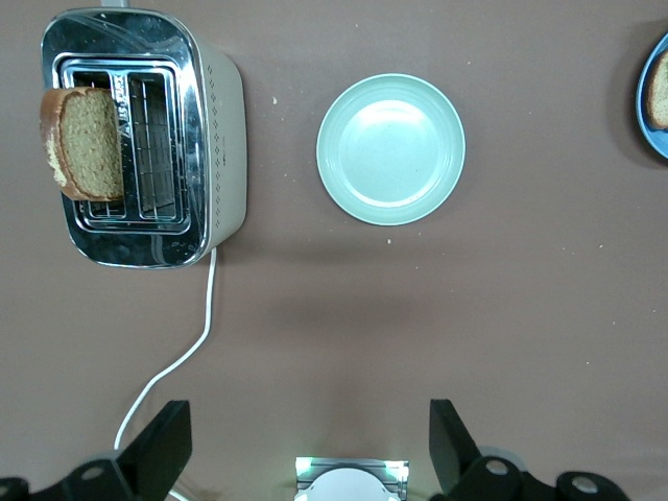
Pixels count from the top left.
Query: Which one is deeper in the image, the point at (x=128, y=31) or the point at (x=205, y=257)?
Result: For the point at (x=205, y=257) versus the point at (x=128, y=31), the deeper object is the point at (x=205, y=257).
Query: What's the camera's distance to the point at (x=392, y=348) (mm)? A rough figure will do.
Result: The estimated depth of the point at (x=392, y=348) from the camera is 645 mm.
Query: Estimate the camera's range to the point at (x=102, y=469). I need it in mm. A rough figure will do.
Result: From where the picture was taken, the point at (x=102, y=469) is about 104 mm away.
Query: i need the depth for the point at (x=95, y=390)
I need it in mm. A rough figure will do.
Result: Judging by eye, the point at (x=95, y=390) is 674 mm from the camera.
Query: Distance of the point at (x=610, y=367) from the lens (mm)? A rough figure will do.
Result: The estimated depth of the point at (x=610, y=367) from the camera is 648 mm.
Query: Looking at this photo, what's the depth of the point at (x=482, y=44) (mm)? A rough figure will do.
Result: Seen from the camera, the point at (x=482, y=44) lies at a depth of 530 mm.
Query: Tell me how far it is between the point at (x=205, y=257) and the point at (x=95, y=390). I need it in mm. A rough figure will do.
Result: The straight-line distance between the point at (x=205, y=257) and the point at (x=95, y=390) is 313 mm.
